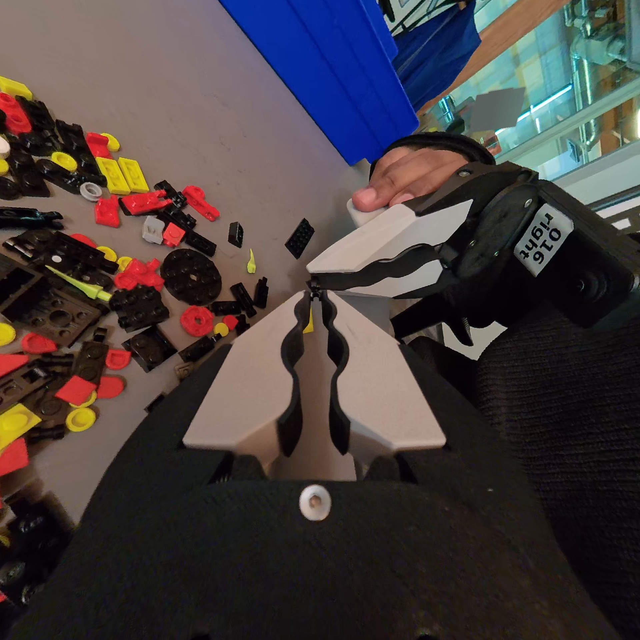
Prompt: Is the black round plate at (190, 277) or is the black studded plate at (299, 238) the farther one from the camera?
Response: The black studded plate

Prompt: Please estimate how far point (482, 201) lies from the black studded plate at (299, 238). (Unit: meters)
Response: 0.137 m

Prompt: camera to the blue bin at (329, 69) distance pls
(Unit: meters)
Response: 0.292 m

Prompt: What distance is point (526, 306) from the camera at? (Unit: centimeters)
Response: 34.4 cm

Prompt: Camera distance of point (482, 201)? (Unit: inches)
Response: 6.3 in

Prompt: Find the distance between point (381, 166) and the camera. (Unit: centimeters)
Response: 21.2 cm

